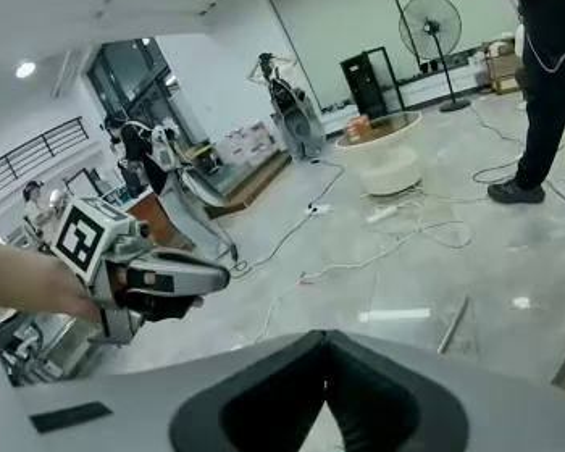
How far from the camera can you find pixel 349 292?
109.4 centimetres

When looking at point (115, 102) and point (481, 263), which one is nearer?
point (481, 263)

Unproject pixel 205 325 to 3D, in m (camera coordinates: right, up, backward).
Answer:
(-0.484, -0.613, -1.465)

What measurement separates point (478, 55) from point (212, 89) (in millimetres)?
4654

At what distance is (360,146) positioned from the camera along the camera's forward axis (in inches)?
53.28

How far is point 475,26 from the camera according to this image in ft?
7.023

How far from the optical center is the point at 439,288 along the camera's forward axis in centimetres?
84.1

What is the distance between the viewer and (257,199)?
3060 millimetres

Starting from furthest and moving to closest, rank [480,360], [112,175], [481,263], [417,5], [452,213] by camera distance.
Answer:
[112,175] > [417,5] > [452,213] > [481,263] > [480,360]

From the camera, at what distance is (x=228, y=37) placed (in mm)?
3667

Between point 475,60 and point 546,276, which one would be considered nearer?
point 546,276

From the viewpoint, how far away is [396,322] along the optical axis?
84.0 cm

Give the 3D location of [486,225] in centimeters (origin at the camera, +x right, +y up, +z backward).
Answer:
(96.7, -0.8, -92.2)

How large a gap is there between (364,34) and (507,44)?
2121 mm

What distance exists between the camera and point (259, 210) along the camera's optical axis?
8.783 feet

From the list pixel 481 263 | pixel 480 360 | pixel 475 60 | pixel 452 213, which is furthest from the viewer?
pixel 475 60

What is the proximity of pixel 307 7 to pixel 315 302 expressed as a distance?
4.248m

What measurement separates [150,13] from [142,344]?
13.354 feet

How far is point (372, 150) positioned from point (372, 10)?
10.169ft

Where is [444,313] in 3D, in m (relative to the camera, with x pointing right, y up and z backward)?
(0.581, -0.334, -0.748)

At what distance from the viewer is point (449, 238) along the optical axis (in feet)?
3.309

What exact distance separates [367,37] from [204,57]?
9.889 feet

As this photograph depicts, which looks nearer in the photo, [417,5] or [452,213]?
[452,213]
